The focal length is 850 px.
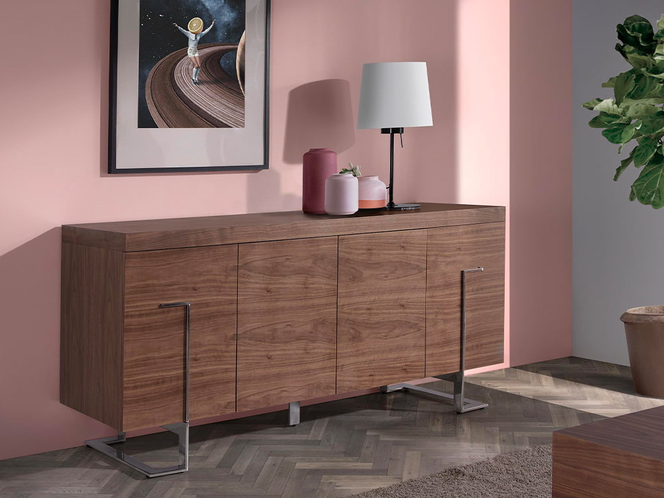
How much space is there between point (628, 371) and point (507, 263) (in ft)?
2.78

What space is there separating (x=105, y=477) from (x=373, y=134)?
6.36 ft

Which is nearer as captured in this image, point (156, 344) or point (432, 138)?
point (156, 344)

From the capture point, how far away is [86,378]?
292 cm

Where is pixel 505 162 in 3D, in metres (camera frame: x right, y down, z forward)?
(0.92, -0.46, 4.47)

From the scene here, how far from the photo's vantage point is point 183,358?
2.84m

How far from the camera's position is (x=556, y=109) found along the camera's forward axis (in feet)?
15.4

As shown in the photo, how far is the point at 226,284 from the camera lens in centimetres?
291

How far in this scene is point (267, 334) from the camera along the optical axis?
3037mm

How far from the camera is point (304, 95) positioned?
12.0 ft

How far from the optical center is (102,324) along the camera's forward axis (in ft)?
9.20

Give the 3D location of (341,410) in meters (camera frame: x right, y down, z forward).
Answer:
(0.04, 0.71, 3.72)

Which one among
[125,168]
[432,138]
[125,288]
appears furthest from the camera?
[432,138]

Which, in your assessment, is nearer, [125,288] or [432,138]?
[125,288]

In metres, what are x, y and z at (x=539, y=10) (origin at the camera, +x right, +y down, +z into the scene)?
(1.11, -1.28, 4.55)

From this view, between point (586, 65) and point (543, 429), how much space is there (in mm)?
2215

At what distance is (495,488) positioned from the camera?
2747mm

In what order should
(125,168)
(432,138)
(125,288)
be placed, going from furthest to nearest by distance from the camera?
1. (432,138)
2. (125,168)
3. (125,288)

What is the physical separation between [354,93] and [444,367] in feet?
4.22

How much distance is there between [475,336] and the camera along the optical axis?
369 centimetres

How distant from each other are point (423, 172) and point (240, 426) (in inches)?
59.7

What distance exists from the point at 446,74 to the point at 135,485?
8.03ft

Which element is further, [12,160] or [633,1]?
[633,1]
